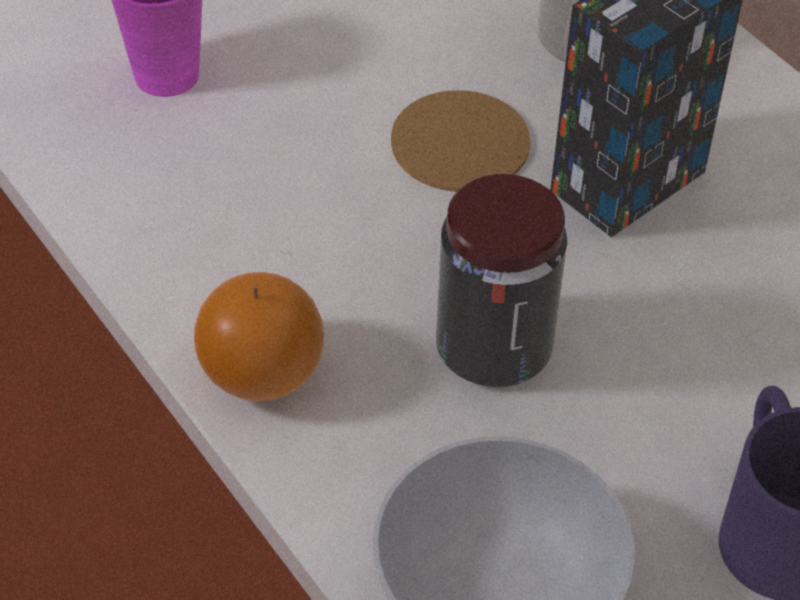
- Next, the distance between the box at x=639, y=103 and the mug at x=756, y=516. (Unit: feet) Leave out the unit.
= 0.9
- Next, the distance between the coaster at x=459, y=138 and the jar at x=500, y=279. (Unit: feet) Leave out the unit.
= 0.8
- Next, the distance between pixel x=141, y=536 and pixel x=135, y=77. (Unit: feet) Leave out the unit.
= 2.5
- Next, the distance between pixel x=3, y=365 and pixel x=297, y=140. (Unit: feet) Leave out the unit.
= 3.0
